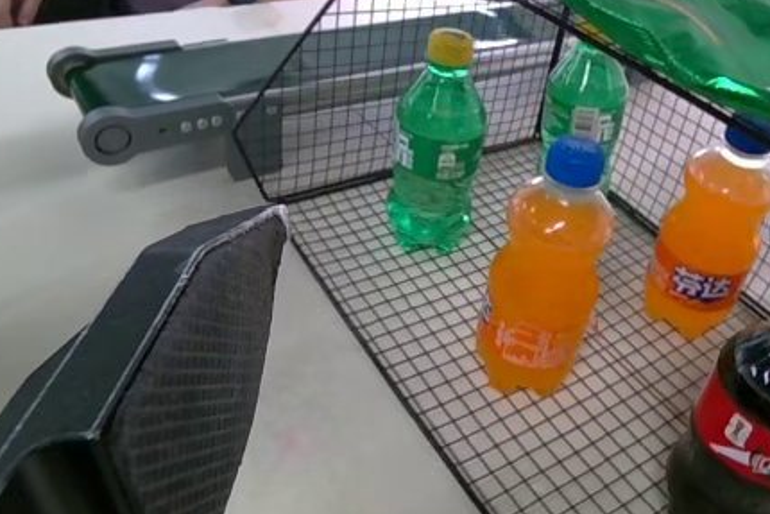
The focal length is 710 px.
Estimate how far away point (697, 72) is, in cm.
25.8
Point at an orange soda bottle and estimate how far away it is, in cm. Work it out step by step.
Position in the image: (543, 287)
Edge pixels: (499, 254), (596, 277)
Size in pixels = √((596 - 499)² + (277 - 254)²) = 100 px
Physical size ≈ 5.2 cm
Depth = focal length · physical size / size in pixels = 710 · 5.2 / 100 = 36.9 cm
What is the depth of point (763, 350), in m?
0.303
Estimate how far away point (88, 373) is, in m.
0.061
